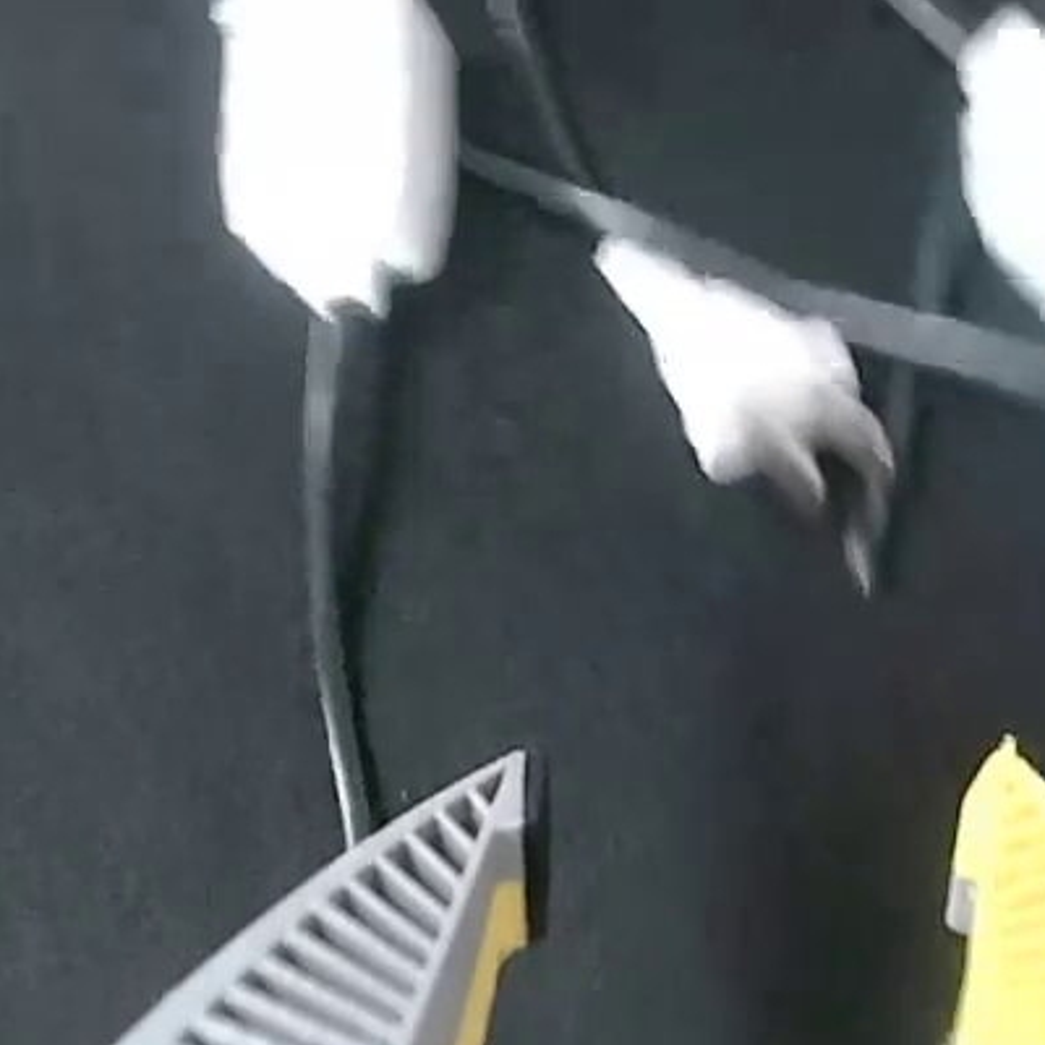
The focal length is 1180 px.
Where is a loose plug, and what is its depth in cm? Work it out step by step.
Position in the image: (738, 390)
Edges: (688, 440), (850, 356)
Size in pixels = sqrt((850 - 688)^2 + (440 - 356)^2) = 182 px
True size: about 2.1 cm
Distance from the camera = focal length * true size / size in pixels = 1180 * 2.1 / 182 = 13.6 cm
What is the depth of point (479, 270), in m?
0.155
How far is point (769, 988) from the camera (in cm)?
12.3
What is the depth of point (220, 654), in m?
0.151
